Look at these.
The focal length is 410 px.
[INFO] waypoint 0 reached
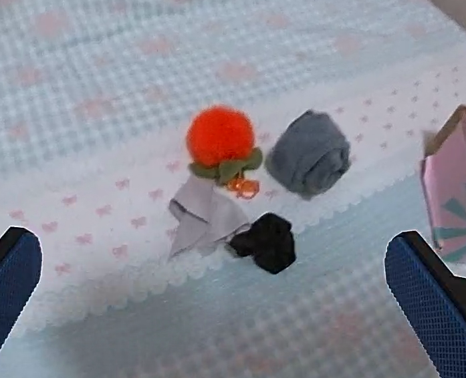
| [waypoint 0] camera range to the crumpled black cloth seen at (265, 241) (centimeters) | 42.0 |
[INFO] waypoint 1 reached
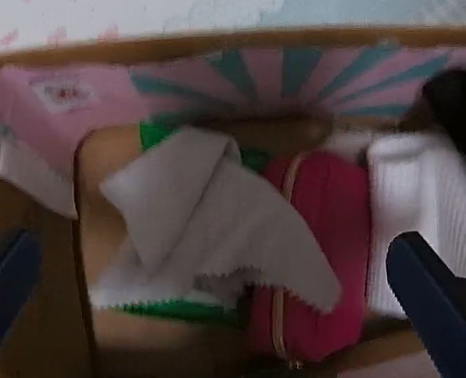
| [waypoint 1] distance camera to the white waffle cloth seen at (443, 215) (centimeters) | 16.8 |
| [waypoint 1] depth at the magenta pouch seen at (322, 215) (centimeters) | 17.9 |
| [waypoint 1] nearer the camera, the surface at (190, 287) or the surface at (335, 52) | surface at (335, 52) |
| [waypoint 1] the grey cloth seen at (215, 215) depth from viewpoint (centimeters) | 18.1 |
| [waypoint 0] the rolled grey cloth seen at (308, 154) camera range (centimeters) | 44.5 |
